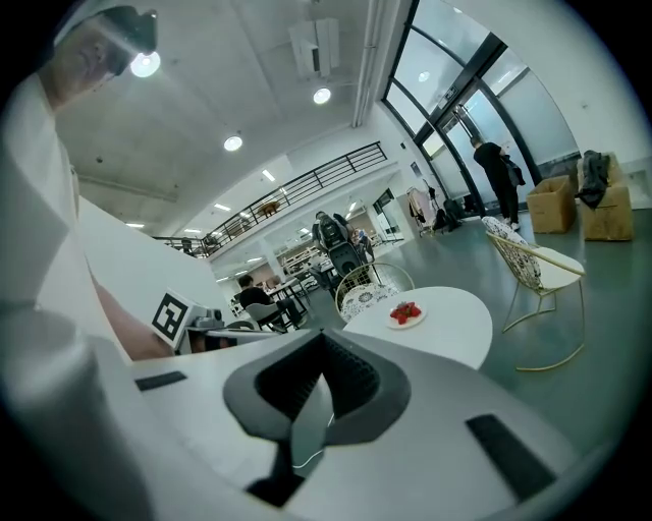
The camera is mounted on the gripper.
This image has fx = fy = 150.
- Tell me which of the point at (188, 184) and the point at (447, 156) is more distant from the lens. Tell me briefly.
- Probably the point at (188, 184).
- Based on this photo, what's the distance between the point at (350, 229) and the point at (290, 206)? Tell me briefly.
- Best guess: 3.42 m.
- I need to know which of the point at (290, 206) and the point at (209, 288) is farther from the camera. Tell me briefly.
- The point at (290, 206), by depth.
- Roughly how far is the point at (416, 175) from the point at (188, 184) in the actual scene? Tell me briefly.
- It comes to 7.64 m.
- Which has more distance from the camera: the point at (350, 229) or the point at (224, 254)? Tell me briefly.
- It would be the point at (224, 254).
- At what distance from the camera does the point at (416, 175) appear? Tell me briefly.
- 3.88 m.
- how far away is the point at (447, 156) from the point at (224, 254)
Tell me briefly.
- Best guess: 7.52 m.
